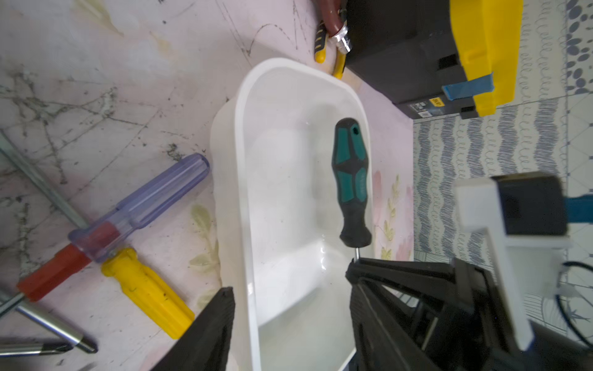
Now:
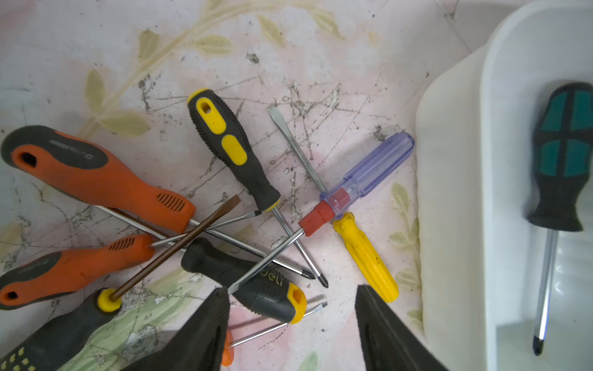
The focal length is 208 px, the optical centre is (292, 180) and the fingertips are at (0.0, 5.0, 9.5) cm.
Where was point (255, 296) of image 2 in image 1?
out of view
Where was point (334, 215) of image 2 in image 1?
[89, 260]
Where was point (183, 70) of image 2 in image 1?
out of view
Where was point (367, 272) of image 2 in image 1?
[153, 314]
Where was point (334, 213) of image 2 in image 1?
[90, 258]
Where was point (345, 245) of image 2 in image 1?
[122, 290]
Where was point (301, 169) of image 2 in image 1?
[41, 198]
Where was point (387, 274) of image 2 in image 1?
[179, 307]
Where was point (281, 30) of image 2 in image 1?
out of view
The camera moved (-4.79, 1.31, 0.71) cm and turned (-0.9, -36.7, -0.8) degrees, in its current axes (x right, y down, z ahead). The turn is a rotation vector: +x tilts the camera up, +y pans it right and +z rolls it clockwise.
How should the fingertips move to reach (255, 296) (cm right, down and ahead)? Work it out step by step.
Match in image 1: out of view, so can't triangulate
Depth by eye ≈ 13.4 cm
Right of the camera ≈ -2.4 cm
Down from the camera ≈ 7.0 cm
Offset = (right, down, depth) − fingertips = (-2.4, 7.0, 13.4) − (0.0, 5.0, 9.5) = (-2.4, 2.0, 3.9) cm
Between the fingers? no
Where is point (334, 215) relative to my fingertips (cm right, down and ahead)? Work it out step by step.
Match in image 1: (89, 260)
Lens distortion: small
Without the rotation = (89, 260) rotated by (0.9, 36.7, 0.8) degrees = (264, 233)
Shift in x = 264 − 334 = -70 px
Pixels from centre = 264 − 292 = -28 px
Depth = (focal length × move right − pixels from centre × move ahead) ÷ shift = (208 × (-4.79) − (-28) × 0.71) ÷ (-70) = (-996.32 − (-19.88)) ÷ (-70) = -976.44 ÷ (-70) = 13.9 cm
Right of the camera = (x − centre x) × depth ÷ focal length = (334 − 292) × 13.9 ÷ 208 = 2.8 cm
Down from the camera = (y − centre y) × depth ÷ focal length = (215 − 180) × 13.9 ÷ 208 = 2.3 cm
Offset = (right, down, depth) − fingertips = (2.8, 2.3, 13.9) − (0.0, 5.0, 9.5) = (2.8, -2.7, 4.4) cm
Between the fingers? no
